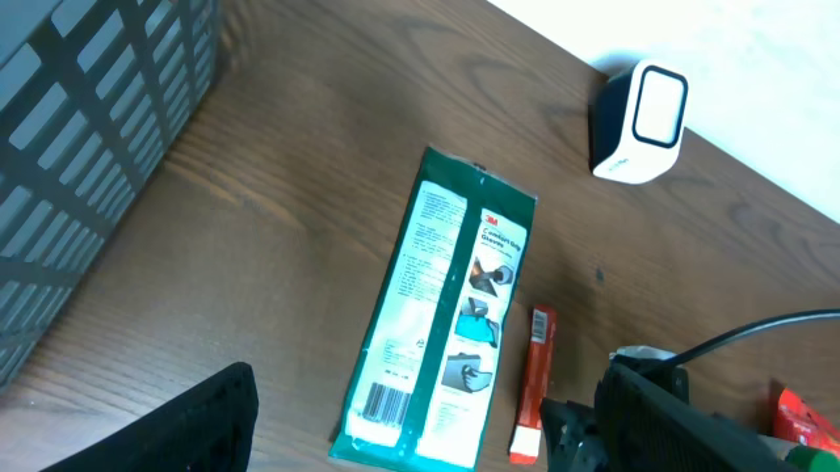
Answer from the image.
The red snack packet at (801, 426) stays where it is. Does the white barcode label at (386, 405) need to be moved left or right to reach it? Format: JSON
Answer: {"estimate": "right"}
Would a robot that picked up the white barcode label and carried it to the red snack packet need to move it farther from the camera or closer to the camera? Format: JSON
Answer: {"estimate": "farther"}
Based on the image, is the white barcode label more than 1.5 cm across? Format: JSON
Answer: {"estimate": true}
